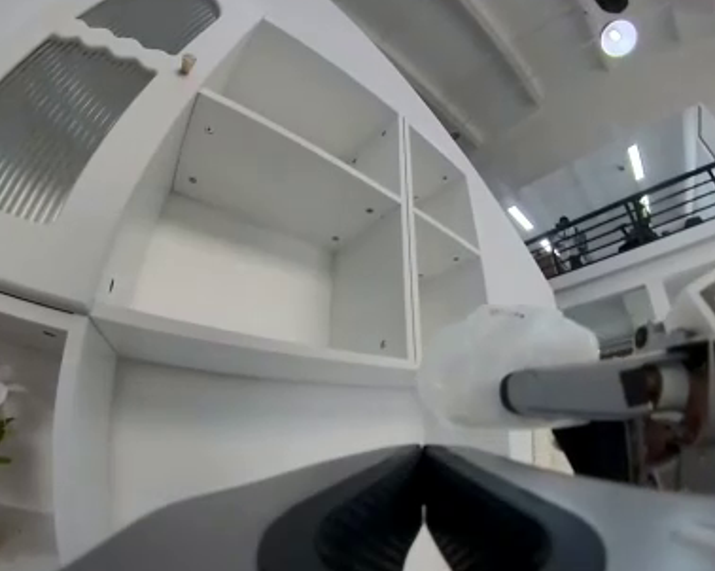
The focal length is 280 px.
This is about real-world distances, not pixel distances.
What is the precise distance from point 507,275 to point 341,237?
1199 millimetres

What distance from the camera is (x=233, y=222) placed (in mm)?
597

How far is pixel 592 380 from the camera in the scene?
0.364 feet

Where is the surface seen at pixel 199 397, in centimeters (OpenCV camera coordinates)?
(-27.1, 18.3, 44.5)

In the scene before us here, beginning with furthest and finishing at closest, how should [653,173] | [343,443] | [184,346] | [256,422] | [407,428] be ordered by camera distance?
[653,173], [407,428], [343,443], [256,422], [184,346]

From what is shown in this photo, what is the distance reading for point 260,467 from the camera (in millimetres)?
453

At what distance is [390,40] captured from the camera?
3724 millimetres

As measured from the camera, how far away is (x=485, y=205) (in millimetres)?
1601

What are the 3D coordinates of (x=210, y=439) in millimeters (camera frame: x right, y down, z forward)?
(-253, 250, 428)

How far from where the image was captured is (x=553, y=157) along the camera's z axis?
4.485m

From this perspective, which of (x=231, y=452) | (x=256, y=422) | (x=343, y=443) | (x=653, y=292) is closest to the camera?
(x=231, y=452)

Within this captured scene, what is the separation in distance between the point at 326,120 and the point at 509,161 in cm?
561.6

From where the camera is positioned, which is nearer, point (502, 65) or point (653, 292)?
point (653, 292)

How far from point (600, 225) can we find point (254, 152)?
4.731 meters

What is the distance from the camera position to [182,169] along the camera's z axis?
0.479m

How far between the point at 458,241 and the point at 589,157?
6.058m

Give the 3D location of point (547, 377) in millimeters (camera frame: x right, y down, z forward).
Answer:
(100, 49, 126)

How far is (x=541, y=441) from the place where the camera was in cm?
105.7

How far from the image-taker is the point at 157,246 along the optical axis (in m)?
0.491

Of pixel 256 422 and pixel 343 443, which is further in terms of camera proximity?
pixel 343 443

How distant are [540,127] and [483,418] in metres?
6.314

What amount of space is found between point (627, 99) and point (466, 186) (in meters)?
5.853

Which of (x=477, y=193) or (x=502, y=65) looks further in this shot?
(x=502, y=65)
